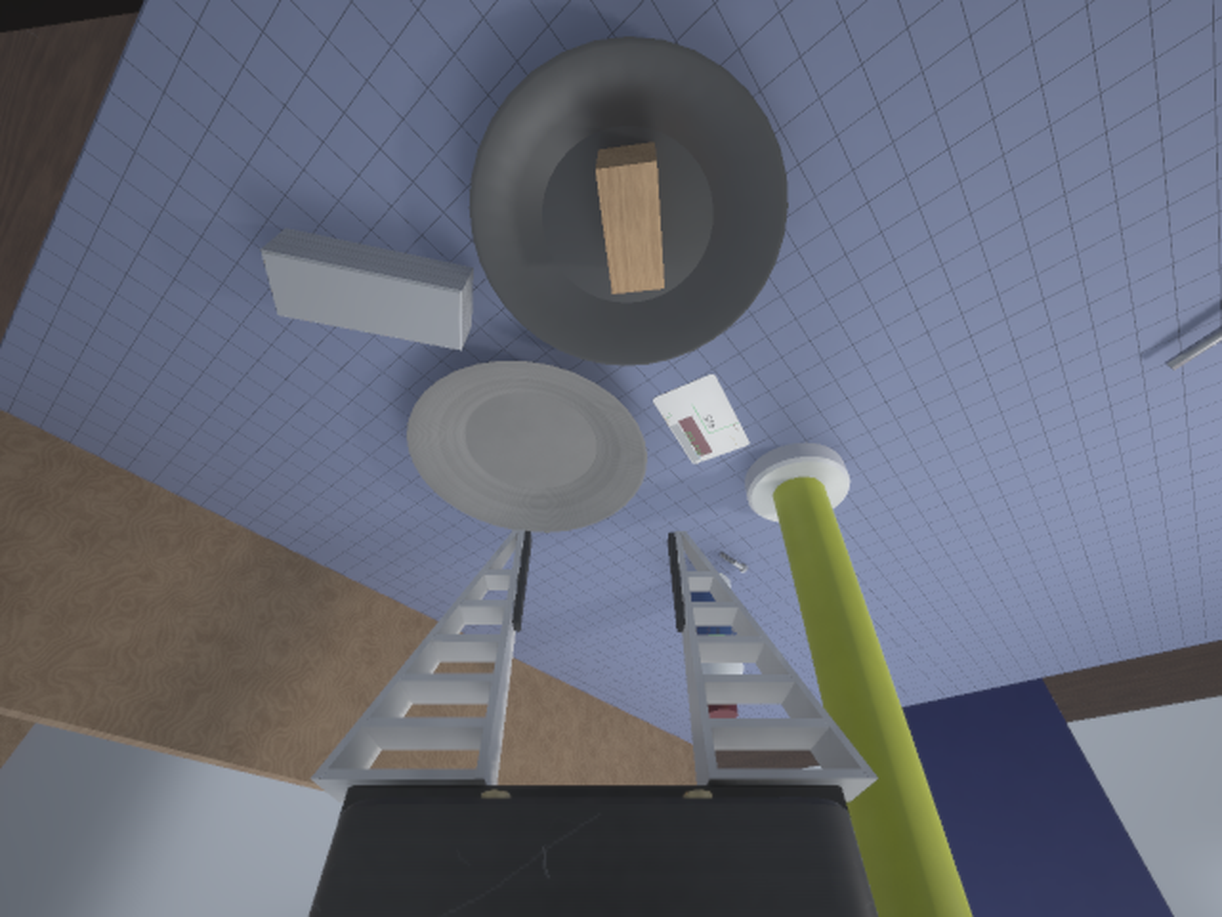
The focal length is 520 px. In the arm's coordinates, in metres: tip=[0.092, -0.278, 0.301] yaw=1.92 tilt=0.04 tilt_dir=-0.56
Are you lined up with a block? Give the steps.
Block: at (631, 216)
Where the gripper would land: (615, 238)
Error right in the image ≈ 0.009 m
Error up in the image ≈ 0.012 m
Image right, in the arm's axes = (cos(yaw), sin(yaw)) = (cos(1.92), sin(1.92)) = (-0.342, 0.940)
Image up, in the arm's axes = (-sin(yaw), cos(yaw)) = (-0.940, -0.342)
Move = error right * image right + error up * image up = 0.009 * (-0.342, 0.940) + 0.012 * (-0.940, -0.342) = (-0.014, 0.004) m
Goal = tip + move = (0.092, -0.278) + (-0.014, 0.004) = (0.078, -0.274) m
Length of the move = sqrt((-0.014)^2 + 0.004^2) = 0.015 m
Lined up (within 0.02 m)? 0.015 < 0.02, so yes
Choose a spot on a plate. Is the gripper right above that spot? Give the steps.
Plate: at (560, 209)
Where the gripper would land: (615, 238)
Error right in the image ≈ -0.034 m
Error up in the image ≈ 0.002 m
Image right, in the arm's axes = (cos(yaw), sin(yaw)) = (cos(1.92), sin(1.92)) = (-0.342, 0.940)
Image up, in the arm's axes = (-sin(yaw), cos(yaw)) = (-0.940, -0.342)
Move = error right * image right + error up * image up = -0.034 * (-0.342, 0.940) + 0.002 * (-0.940, -0.342) = (0.010, -0.033) m
Goal = tip + move = (0.092, -0.278) + (0.010, -0.033) = (0.102, -0.311) m
Length of the move = sqrt(0.010^2 + (-0.033)^2) = 0.034 m
Lined up (within 0.02 m)? 0.034 >= 0.02, so no
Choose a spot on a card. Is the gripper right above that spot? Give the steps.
Card: at (701, 419)
Where the gripper would land: (615, 238)
Error right in the image ≈ 0.076 m
Error up in the image ≈ -0.164 m
Image right, in the arm's axes = (cos(yaw), sin(yaw)) = (cos(1.92), sin(1.92)) = (-0.342, 0.940)
Image up, in the arm's axes = (-sin(yaw), cos(yaw)) = (-0.940, -0.342)
Move = error right * image right + error up * image up = 0.076 * (-0.342, 0.940) + (-0.164) * (-0.940, -0.342) = (0.128, 0.128) m
Goal = tip + move = (0.092, -0.278) + (0.128, 0.128) = (0.220, -0.150) m
Length of the move = sqrt(0.128^2 + 0.128^2) = 0.181 m
Lined up (within 0.02 m)? 0.181 >= 0.02, so no
